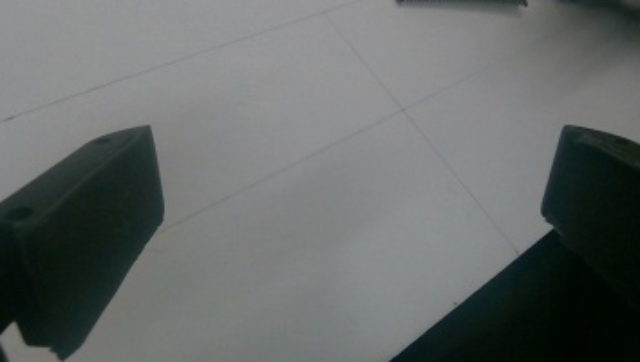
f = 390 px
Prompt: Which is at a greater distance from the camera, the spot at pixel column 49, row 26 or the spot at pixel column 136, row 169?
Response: The spot at pixel column 49, row 26

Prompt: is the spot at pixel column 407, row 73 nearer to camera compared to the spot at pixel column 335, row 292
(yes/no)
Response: No

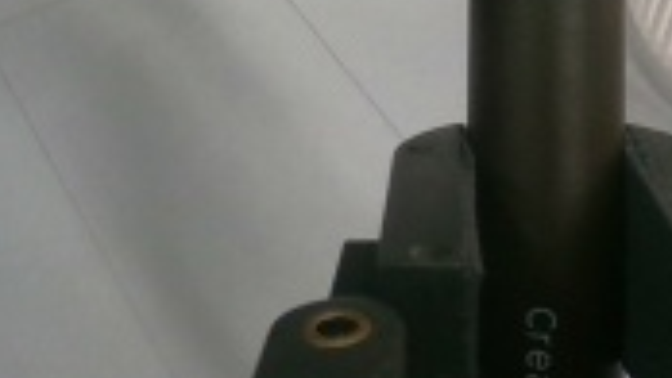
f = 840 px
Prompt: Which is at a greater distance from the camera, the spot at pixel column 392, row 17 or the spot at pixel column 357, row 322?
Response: The spot at pixel column 392, row 17

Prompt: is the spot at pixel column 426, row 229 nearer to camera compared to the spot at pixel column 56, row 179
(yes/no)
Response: Yes

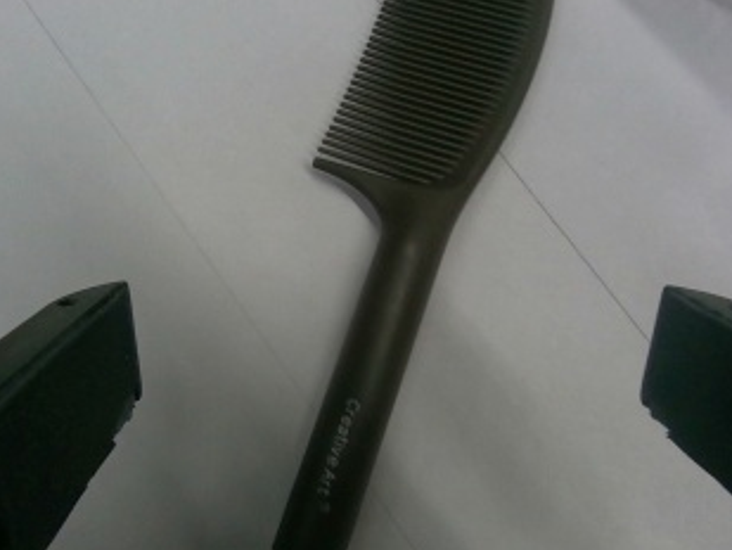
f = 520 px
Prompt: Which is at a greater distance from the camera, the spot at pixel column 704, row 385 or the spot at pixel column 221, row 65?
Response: The spot at pixel column 221, row 65

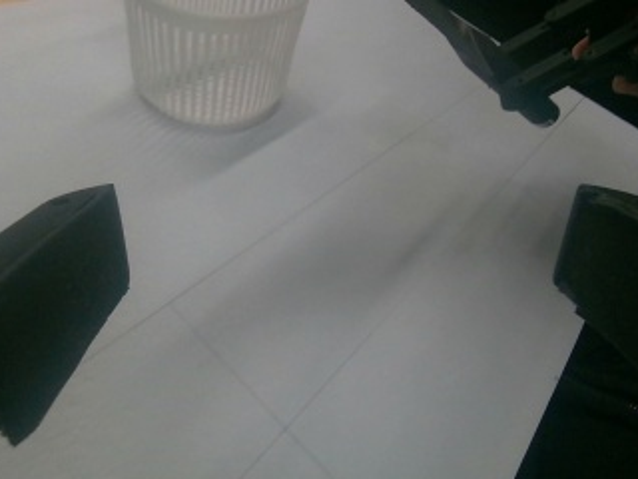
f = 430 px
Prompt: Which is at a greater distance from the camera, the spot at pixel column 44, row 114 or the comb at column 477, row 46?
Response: The spot at pixel column 44, row 114

